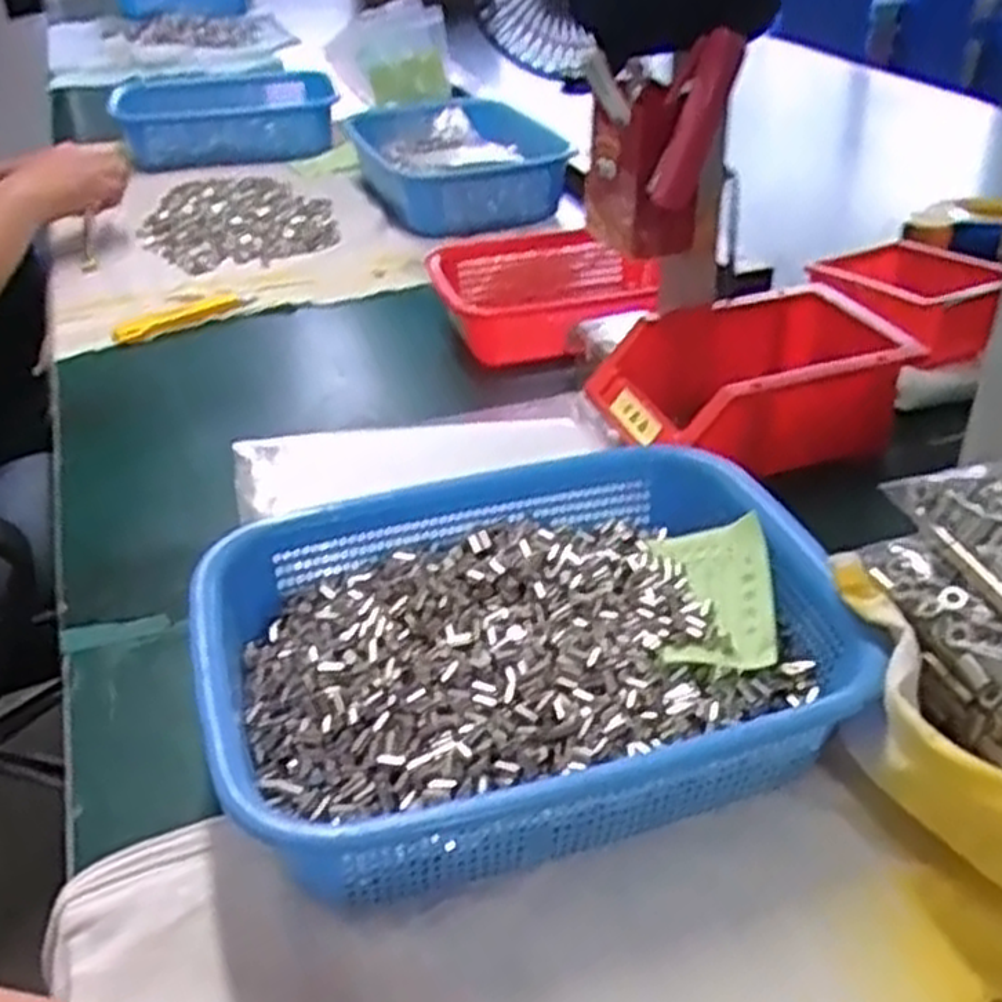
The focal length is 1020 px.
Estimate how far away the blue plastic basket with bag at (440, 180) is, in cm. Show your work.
Edges: (362, 176), (574, 151)
Real size ≈ 23.5 cm
Size in pixels = √((574 − 362)² + (176 − 151)²) = 213 px
Distance = focal length × real size / size in pixels = 1020 × 23.5 / 213 = 112.5 cm
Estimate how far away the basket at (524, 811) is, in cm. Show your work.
Edges: (211, 782), (862, 626)
Real size ≈ 31.5 cm
Size in pixels = √((862 − 211)² + (782 − 626)²) = 669 px
Distance = focal length × real size / size in pixels = 1020 × 31.5 / 669 = 48.0 cm
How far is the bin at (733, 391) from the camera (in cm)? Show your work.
Edges: (601, 415), (922, 348)
Real size ≈ 21.9 cm
Size in pixels = √((922 − 601)² + (415 − 348)²) = 328 px
Distance = focal length × real size / size in pixels = 1020 × 21.9 / 328 = 68.1 cm
